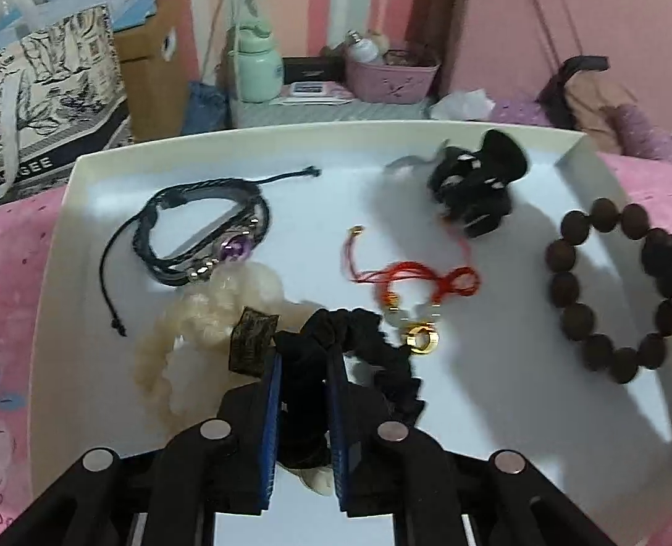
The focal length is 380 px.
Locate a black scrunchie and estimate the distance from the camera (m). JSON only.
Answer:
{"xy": [382, 358], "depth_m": 0.138}

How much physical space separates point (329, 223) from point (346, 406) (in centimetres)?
12.1

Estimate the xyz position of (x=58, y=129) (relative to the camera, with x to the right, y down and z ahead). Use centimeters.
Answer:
(-31.2, -16.4, 32.7)

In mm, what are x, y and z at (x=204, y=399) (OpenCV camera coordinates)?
(-47, 47, 128)

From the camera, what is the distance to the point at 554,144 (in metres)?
0.229

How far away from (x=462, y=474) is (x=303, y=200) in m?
0.159

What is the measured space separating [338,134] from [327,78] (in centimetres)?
69.0

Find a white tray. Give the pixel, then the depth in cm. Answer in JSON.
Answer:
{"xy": [68, 215], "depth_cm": 14.5}

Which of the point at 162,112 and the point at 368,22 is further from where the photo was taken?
the point at 368,22

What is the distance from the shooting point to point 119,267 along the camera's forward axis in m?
0.164

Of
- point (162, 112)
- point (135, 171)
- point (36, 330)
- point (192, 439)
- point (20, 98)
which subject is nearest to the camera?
point (192, 439)

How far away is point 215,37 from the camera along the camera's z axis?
2.190ft

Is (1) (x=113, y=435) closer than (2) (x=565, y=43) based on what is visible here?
Yes

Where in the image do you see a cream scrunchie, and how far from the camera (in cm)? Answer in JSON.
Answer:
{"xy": [204, 316], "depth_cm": 13.9}

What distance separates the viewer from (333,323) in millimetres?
125

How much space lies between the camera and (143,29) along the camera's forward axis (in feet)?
1.336

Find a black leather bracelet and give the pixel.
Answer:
[204,236]

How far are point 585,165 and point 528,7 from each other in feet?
2.126

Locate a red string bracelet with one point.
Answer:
(420,284)

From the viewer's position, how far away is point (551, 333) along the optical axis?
6.90 inches

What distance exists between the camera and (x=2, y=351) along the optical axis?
0.126 meters

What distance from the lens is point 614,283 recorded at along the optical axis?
0.651 feet
